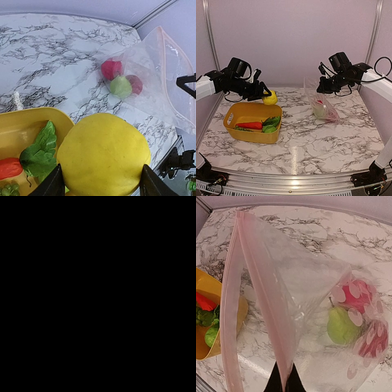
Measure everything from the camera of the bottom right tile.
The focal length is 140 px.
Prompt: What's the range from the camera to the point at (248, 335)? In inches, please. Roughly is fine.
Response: 14

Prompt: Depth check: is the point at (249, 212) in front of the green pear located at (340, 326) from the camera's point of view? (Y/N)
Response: N

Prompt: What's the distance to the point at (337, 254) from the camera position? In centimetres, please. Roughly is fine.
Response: 36

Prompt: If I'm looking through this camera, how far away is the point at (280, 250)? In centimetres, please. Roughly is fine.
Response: 39

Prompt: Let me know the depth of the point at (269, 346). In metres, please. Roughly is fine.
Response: 0.35

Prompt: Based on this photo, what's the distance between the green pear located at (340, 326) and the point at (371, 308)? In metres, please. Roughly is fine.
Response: 0.09

